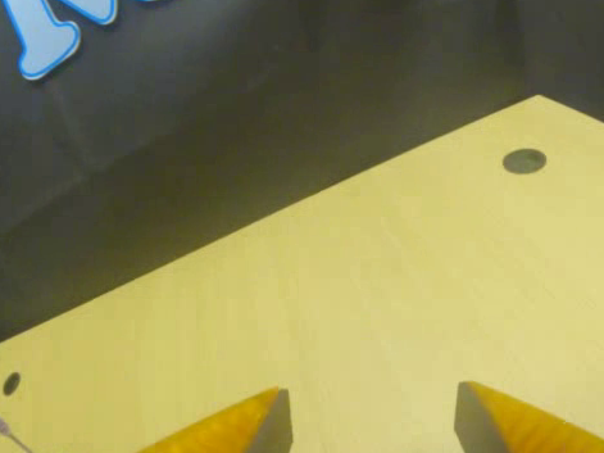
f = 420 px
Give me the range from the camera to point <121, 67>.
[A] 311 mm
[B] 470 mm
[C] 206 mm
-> [B]
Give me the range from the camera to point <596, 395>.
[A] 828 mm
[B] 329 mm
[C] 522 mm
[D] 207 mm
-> [D]
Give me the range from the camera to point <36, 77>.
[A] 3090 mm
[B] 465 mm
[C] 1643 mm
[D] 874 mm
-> [B]
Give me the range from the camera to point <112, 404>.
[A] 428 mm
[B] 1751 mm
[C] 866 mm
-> [A]
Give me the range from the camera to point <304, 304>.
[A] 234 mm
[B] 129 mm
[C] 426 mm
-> [C]
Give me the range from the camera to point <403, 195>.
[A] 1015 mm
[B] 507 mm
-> [B]
